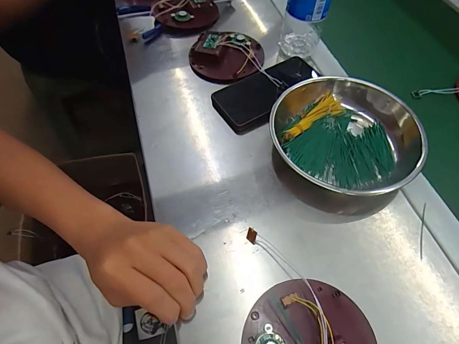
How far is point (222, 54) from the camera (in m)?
0.452
